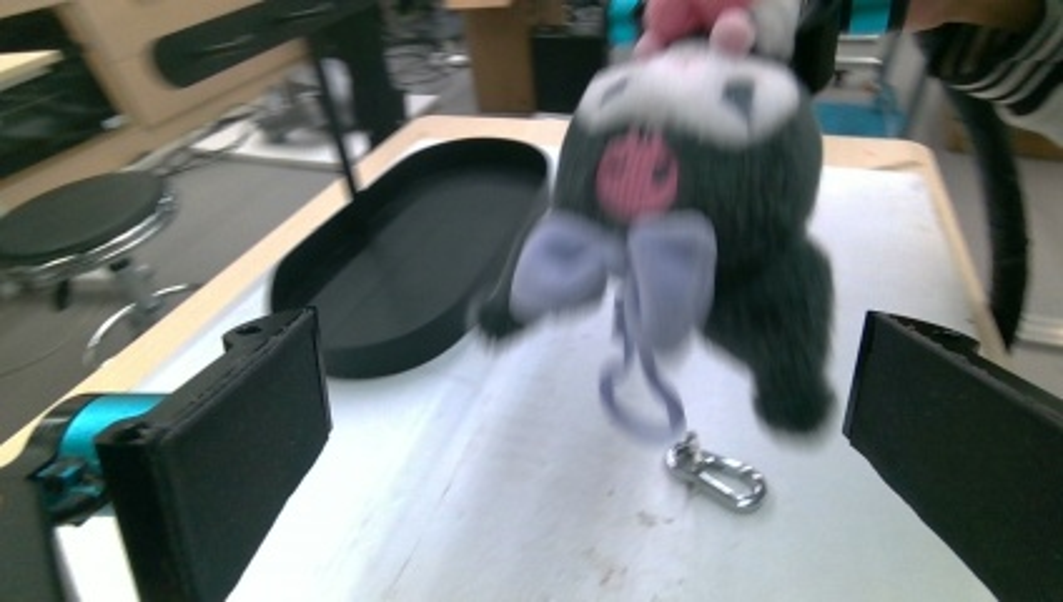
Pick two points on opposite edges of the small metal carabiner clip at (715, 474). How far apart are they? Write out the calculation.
Physical size ≈ 2.1 cm
Edges: (706, 491), (726, 456)
Size in the image = √((726 - 706)² + (491 - 456)²) = 40 px
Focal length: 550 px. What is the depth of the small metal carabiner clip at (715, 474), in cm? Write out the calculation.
Depth = focal length · physical size / size in the image = 550 · 2.1 / 40 = 28.9 cm
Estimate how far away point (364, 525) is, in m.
0.269
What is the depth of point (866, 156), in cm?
50.7
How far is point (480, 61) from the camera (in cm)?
221.1
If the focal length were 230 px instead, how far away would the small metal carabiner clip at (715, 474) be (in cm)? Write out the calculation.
Depth = focal length · physical size / size in the image = 230 · 2.1 / 40 = 12.1 cm
